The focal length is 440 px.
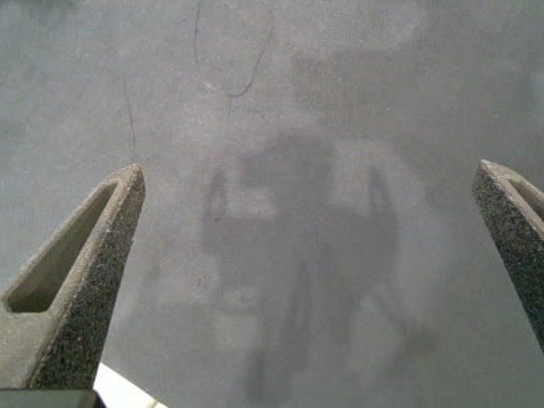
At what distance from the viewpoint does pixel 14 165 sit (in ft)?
0.987

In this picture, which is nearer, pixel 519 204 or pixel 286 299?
pixel 519 204

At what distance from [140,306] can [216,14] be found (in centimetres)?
20.6

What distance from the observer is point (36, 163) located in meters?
0.299

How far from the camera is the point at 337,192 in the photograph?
0.288 m

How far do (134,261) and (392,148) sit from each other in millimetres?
191

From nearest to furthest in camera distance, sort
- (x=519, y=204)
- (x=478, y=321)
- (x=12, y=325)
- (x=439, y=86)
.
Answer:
(x=12, y=325) → (x=519, y=204) → (x=439, y=86) → (x=478, y=321)

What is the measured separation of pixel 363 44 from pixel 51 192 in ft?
0.760

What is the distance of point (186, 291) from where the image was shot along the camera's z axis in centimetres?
30.6

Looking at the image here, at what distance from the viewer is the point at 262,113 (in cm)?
28.4

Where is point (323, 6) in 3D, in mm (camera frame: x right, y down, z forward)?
(32, -125, 271)

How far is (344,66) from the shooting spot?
0.905ft

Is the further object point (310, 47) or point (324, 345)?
point (324, 345)

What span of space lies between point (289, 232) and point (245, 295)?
0.179 feet

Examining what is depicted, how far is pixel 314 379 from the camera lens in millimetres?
309

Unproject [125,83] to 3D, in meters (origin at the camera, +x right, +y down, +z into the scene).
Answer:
(-0.097, -0.080, 0.287)

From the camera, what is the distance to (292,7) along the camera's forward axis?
0.273m

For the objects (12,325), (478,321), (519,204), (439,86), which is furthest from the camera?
(478,321)

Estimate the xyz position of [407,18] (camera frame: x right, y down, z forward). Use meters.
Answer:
(0.085, -0.116, 0.269)

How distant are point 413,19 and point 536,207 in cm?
20.3

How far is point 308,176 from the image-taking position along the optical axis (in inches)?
11.34

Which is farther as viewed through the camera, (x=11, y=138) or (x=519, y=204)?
(x=11, y=138)

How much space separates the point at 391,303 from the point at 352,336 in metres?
0.035
